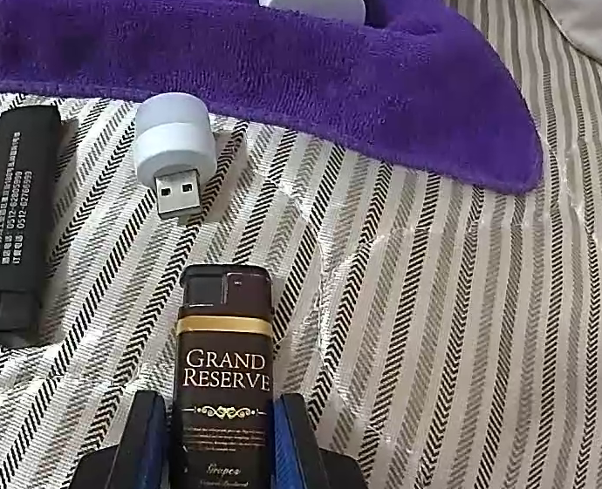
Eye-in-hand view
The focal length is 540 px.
Question: Who's farther from the camera here, the spot at pixel (x=559, y=382) or the spot at pixel (x=263, y=397)?
Answer: the spot at pixel (x=559, y=382)

Question: Quick sanity check: the spot at pixel (x=339, y=75) more than 12 centimetres out from the camera? Answer yes or no.
Answer: yes

Question: If I'm looking through this camera, how far away is the spot at pixel (x=322, y=139), in cm? A rough figure will do. Spell it out.
Answer: seventeen centimetres

Question: How far does the camera sit from the spot at pixel (x=435, y=363), in cm? A rough figure will do. Spell it out.
Answer: fourteen centimetres

Question: For this image, determine the depth of the spot at pixel (x=245, y=437). In cm, please. A rough figure will do. Spell it out.
Answer: eleven centimetres

Question: what is distance of the spot at pixel (x=10, y=237) to the camera
In cm, please. A rough figure will do. Spell it out.
Answer: thirteen centimetres

Question: Please estimate how far the spot at pixel (x=559, y=382) lies from the spot at pixel (x=263, y=397). In cm, please. A rough figure will do. Spell it out.
Answer: nine centimetres

